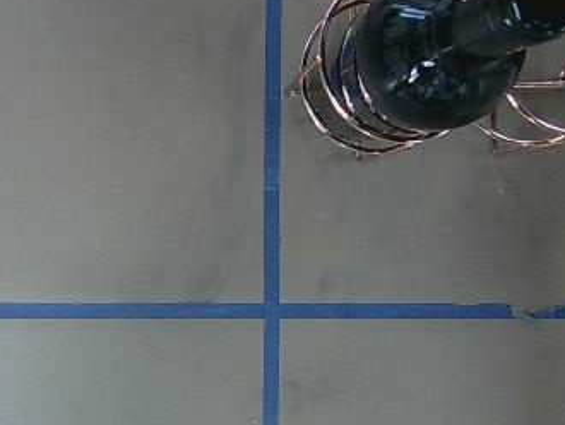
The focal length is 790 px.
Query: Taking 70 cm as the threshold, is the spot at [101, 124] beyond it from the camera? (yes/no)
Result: No.
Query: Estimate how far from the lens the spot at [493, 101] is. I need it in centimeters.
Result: 34.7 cm.
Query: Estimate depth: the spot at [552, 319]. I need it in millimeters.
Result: 522 mm.
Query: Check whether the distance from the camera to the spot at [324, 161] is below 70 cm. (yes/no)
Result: Yes.
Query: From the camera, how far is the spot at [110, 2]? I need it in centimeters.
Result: 49.1 cm.
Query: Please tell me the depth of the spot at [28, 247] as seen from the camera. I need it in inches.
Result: 19.0 in.
